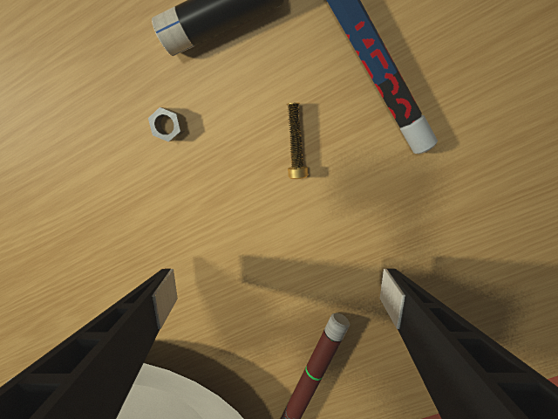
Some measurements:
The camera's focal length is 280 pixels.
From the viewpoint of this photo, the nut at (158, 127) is 0.13 m away.
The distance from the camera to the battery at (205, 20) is 0.10 m.
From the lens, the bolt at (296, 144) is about 0.12 m away.
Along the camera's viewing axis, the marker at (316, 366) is 0.16 m out.
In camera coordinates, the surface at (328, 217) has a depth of 0.14 m.
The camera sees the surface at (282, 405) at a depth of 0.18 m.
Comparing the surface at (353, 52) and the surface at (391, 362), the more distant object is the surface at (391, 362).
